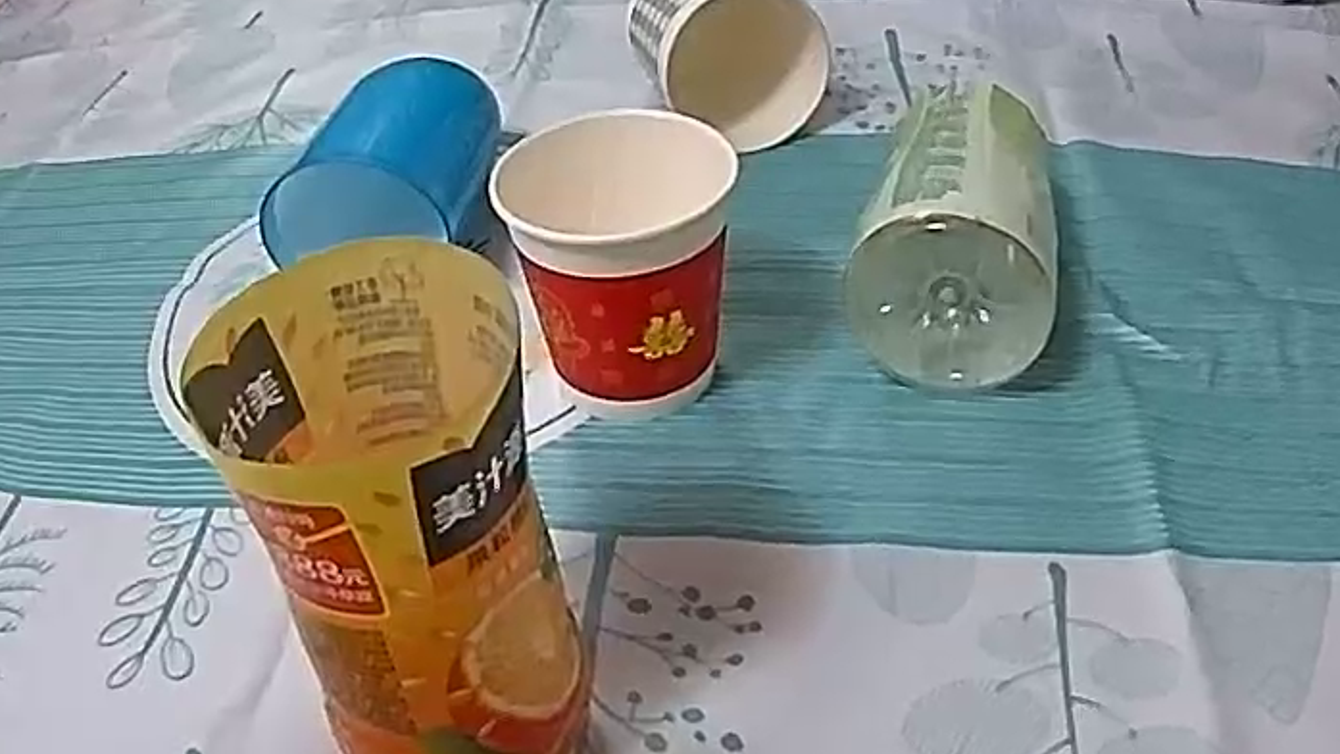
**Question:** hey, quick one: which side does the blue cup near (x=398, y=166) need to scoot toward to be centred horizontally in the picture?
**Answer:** right

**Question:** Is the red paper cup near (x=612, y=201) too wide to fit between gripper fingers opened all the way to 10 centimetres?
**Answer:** no

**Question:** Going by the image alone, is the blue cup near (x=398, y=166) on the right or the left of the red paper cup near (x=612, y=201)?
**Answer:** left

